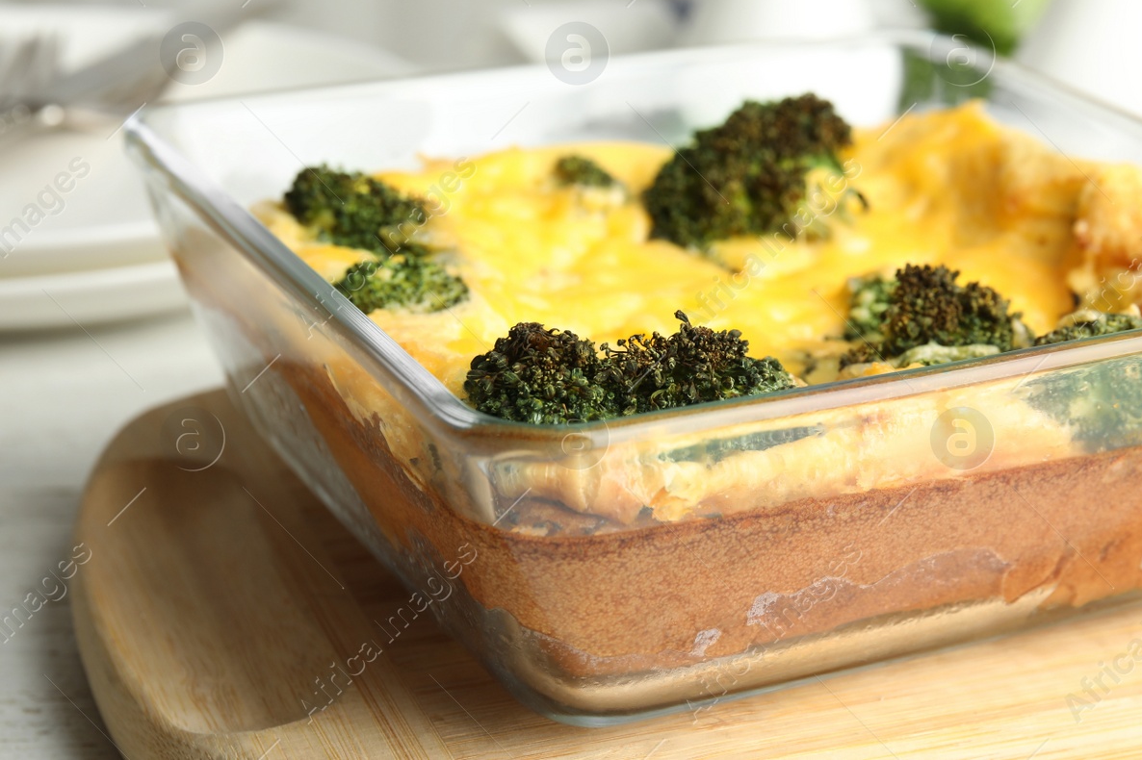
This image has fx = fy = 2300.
pixel column 1000, row 567 distance from viewpoint ... 42.8cm.
est. distance the white ceramic salt shaker @ column 1134, row 12 to the broccoli floret @ column 613, row 372 ... 32.5cm.
depth at the broccoli floret @ column 613, row 372 ... 40.7cm.
the glass baking dish @ column 886, row 441 camera range ... 39.6cm.
the white ceramic salt shaker @ column 1134, row 12 depth (from camera) ... 68.7cm.
depth reading for pixel column 697, row 212 ... 52.9cm.
pixel column 1102, row 136 camera range ... 54.9cm.
depth at pixel column 36, row 591 ... 47.2cm.
